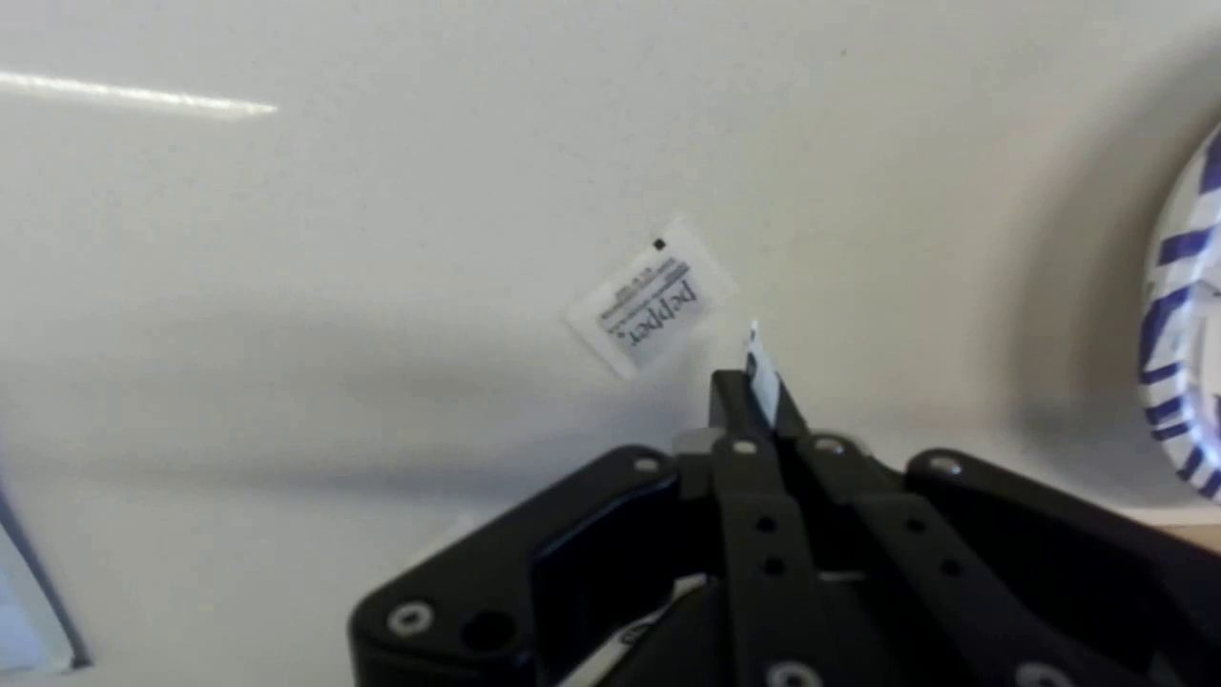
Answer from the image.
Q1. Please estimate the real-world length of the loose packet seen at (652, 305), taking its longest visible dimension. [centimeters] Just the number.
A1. 4.1

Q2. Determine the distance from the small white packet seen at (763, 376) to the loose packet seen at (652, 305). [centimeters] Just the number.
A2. 3.8

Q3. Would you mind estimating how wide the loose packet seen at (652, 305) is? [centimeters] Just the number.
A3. 2.6

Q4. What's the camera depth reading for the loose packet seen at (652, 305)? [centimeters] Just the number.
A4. 18.4

